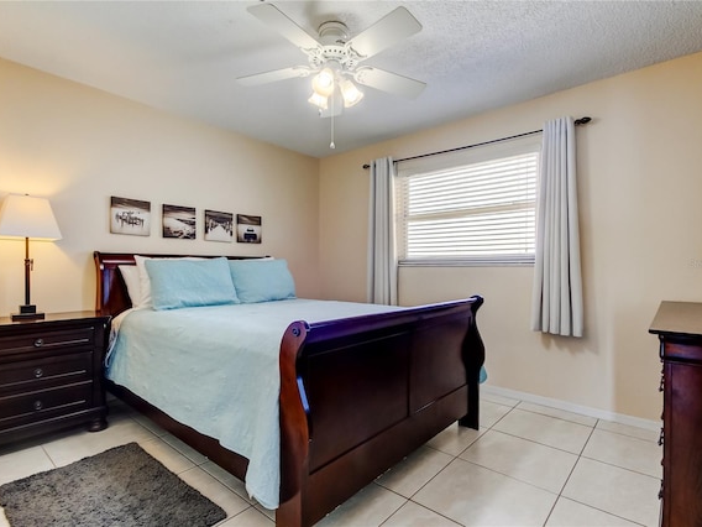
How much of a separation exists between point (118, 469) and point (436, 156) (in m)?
3.49

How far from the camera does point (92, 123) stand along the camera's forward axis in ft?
9.26

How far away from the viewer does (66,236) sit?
2.69 m

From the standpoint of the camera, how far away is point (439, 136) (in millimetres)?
3696

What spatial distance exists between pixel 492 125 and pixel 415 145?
78cm

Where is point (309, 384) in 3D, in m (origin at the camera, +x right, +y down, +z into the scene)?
(-0.17, 0.48, 1.47)

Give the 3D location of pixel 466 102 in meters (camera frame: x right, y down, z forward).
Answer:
(0.97, -1.36, 3.17)

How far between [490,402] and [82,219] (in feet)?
11.8

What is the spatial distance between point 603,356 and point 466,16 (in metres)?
2.52

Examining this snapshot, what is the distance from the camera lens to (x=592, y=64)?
8.58 ft

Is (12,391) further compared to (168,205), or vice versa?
(168,205)

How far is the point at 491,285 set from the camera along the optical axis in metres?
3.38

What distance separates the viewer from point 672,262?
2574 mm

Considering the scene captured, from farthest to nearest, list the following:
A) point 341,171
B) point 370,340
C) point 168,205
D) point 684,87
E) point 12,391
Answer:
point 341,171
point 168,205
point 684,87
point 12,391
point 370,340

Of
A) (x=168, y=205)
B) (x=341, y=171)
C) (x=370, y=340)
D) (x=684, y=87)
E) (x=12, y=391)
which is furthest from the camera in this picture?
(x=341, y=171)

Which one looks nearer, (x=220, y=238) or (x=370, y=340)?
(x=370, y=340)

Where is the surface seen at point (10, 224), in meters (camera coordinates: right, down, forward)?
(-2.11, -0.24, 2.22)

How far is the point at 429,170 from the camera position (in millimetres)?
3785

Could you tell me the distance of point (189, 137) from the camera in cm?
343

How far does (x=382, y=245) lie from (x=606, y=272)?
194cm

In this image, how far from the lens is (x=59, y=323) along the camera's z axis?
2268 millimetres

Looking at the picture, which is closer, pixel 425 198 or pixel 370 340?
pixel 370 340

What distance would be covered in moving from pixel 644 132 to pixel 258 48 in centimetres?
270
